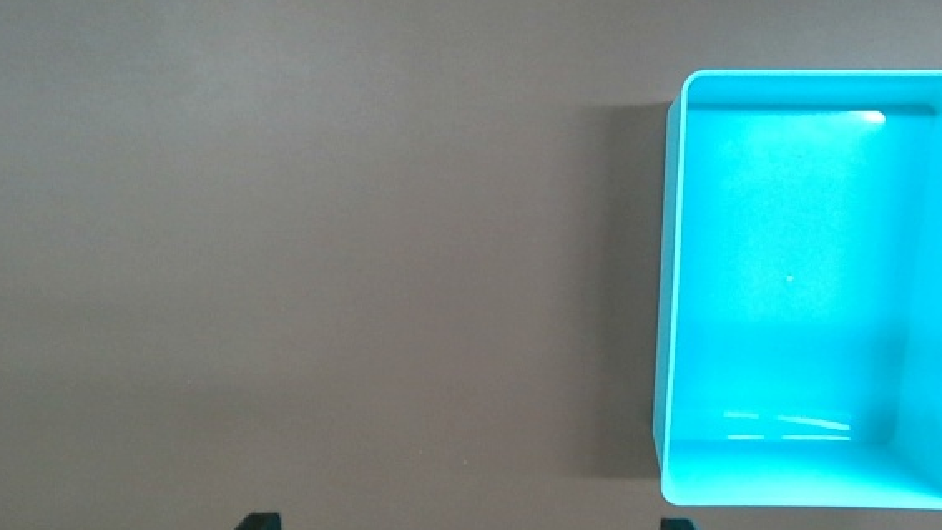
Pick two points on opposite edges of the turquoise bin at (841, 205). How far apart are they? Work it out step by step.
Physical span ≈ 32.2 cm
Opposite edges: (835, 505), (855, 72)
Apparent span = √((855 − 835)² + (505 − 72)²) = 433 px
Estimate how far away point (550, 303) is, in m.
0.569
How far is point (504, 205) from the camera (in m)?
0.554
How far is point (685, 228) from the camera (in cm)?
55.3
